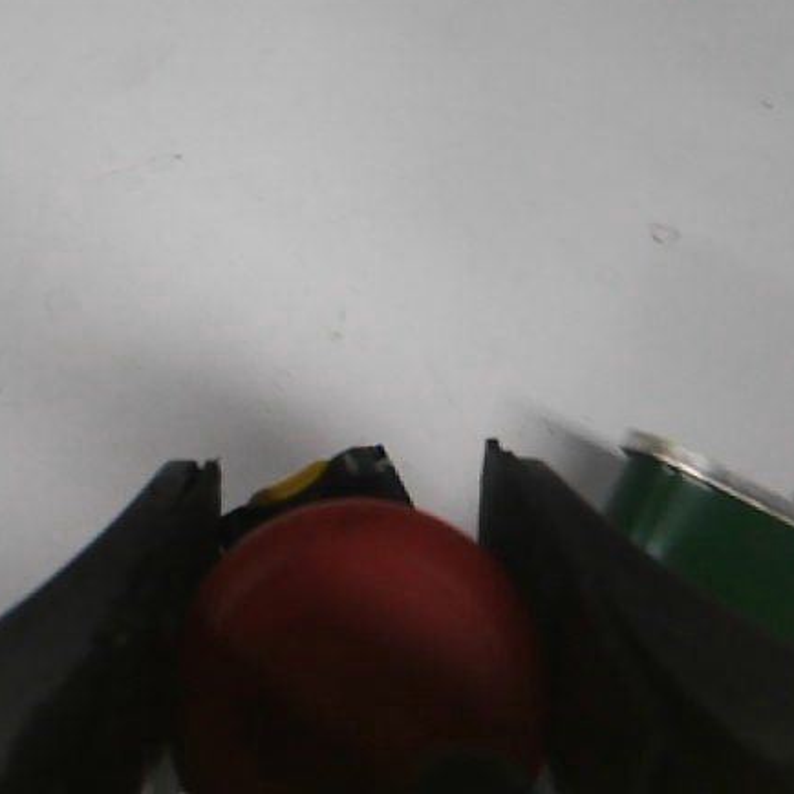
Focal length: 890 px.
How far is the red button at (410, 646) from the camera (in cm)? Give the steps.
True span: about 3.8 cm
Endpoints: (183, 646), (533, 646)
Span in the image = 533 - 183 = 350 px
Distance from the camera = focal length * true span / span in the image = 890 * 3.8 / 350 = 9.7 cm
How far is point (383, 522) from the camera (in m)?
0.100
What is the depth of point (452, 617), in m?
0.093
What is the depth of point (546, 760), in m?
0.099
